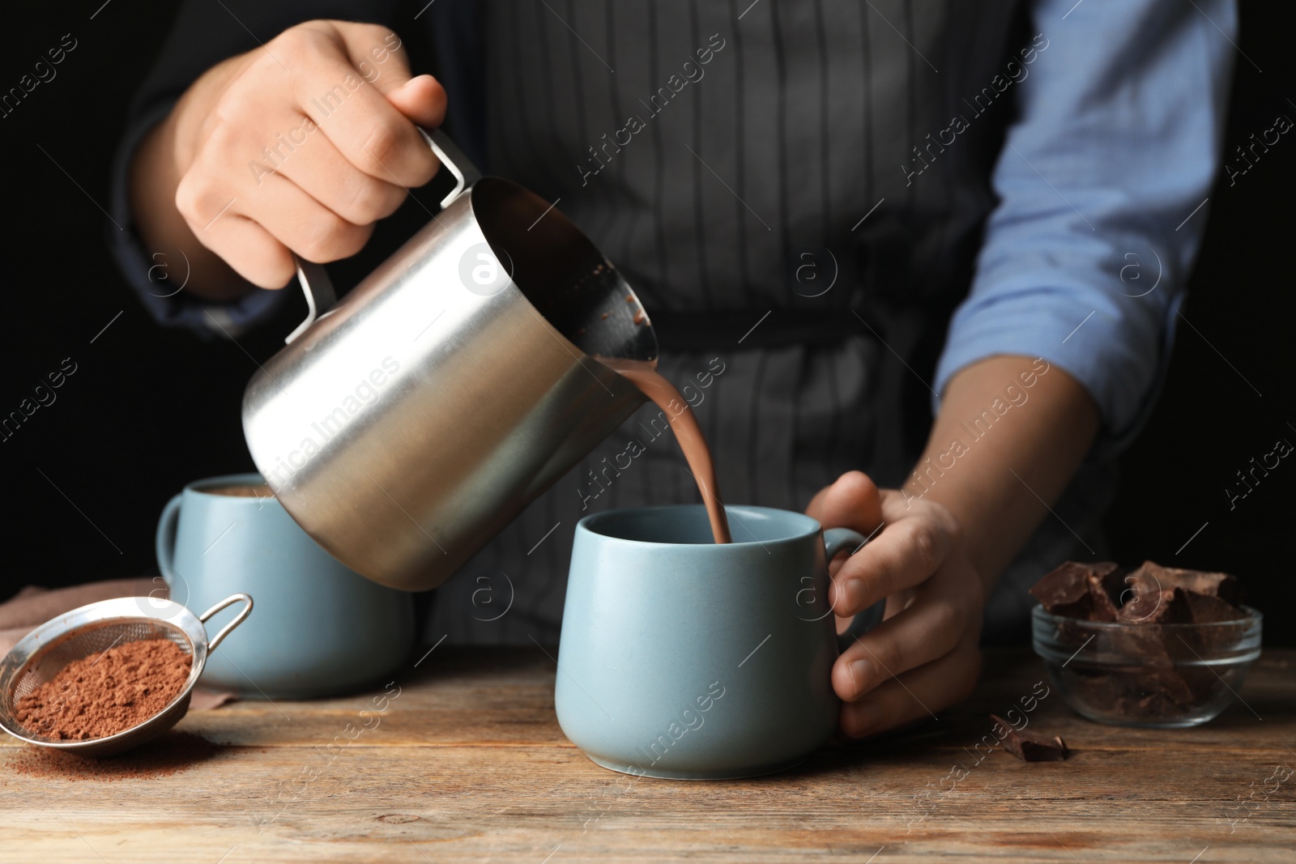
[request] delta depth point 229,23 vs the blue ceramic cup @ 700,640?
A. 268 millimeters
B. 126 millimeters
C. 184 millimeters
[reply] C
[request] How far off is the chocolate chunk @ 1191,580 from whoever took this picture?
A. 74 millimeters
B. 316 millimeters
C. 656 millimeters
D. 153 millimeters
[reply] C
[request] Please tell me the depth of the glass bowl as seen from the camera.
A. 1308 millimeters
B. 2661 millimeters
C. 643 millimeters
[reply] C
[request] By what amount is point 633,137 deeper than the stainless steel milk pitcher @ 445,381?
A. 271 millimeters
B. 1117 millimeters
C. 696 millimeters
D. 434 millimeters
[reply] A
